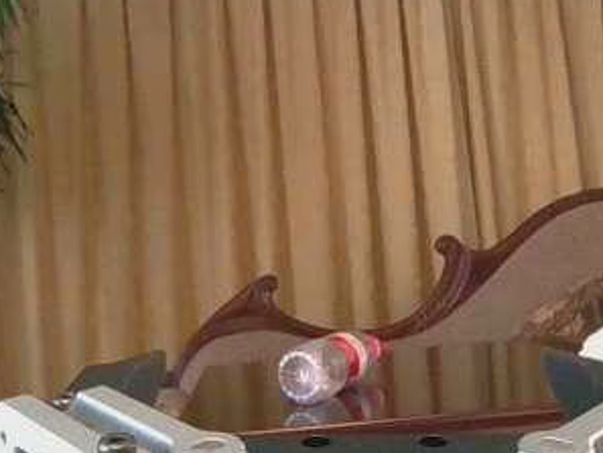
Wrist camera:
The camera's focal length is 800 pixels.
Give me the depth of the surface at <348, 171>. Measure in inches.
Looks like 115 in.

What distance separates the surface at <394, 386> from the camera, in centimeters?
About 93 cm.

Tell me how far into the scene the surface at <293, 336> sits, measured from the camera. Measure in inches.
92 in.

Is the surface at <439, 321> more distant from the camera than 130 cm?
Yes

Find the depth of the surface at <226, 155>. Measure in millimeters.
Roughly 2915 mm from the viewpoint.

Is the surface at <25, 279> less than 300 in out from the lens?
Yes

